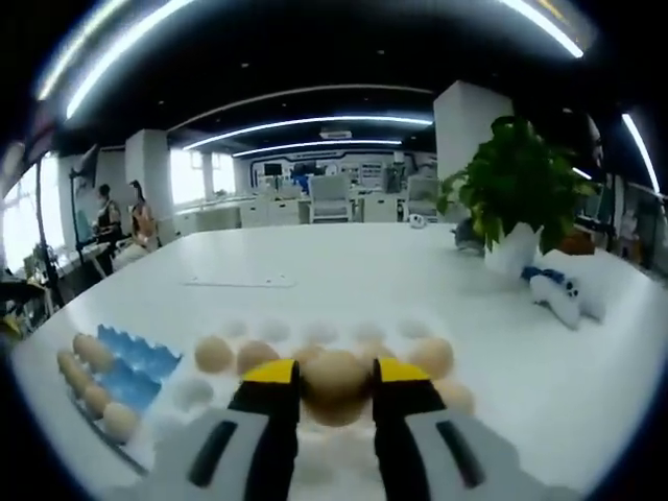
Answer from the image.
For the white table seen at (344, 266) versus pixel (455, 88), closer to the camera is the white table seen at (344, 266).
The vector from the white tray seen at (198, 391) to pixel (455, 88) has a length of 3.654m.
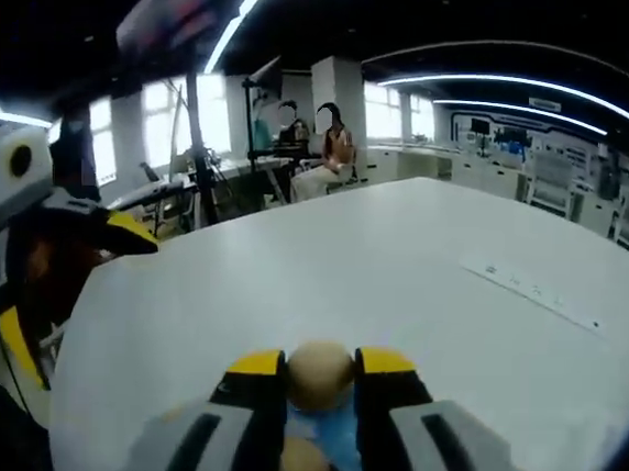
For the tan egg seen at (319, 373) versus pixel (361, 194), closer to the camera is the tan egg seen at (319, 373).
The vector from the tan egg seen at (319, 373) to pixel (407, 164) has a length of 3.189m.
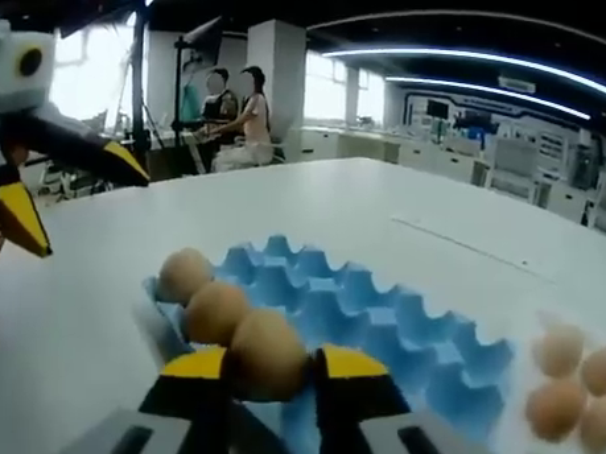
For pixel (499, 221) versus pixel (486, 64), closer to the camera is pixel (499, 221).
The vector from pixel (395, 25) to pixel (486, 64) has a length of 2.465m.
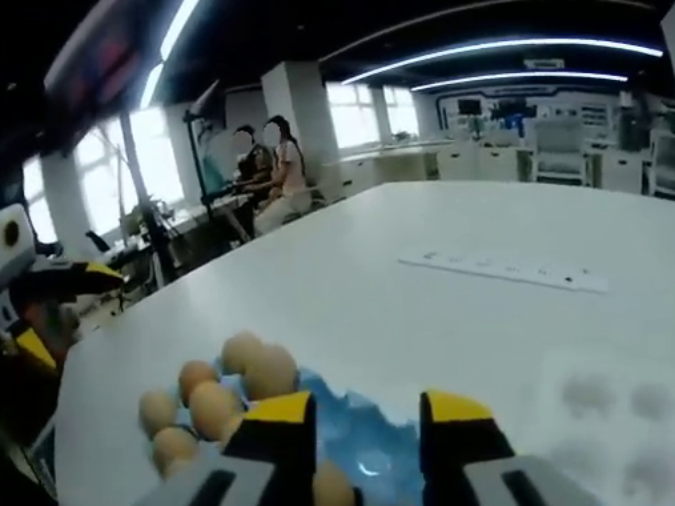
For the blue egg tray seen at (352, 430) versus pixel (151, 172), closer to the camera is the blue egg tray seen at (352, 430).
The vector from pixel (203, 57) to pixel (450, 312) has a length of 4.247m.
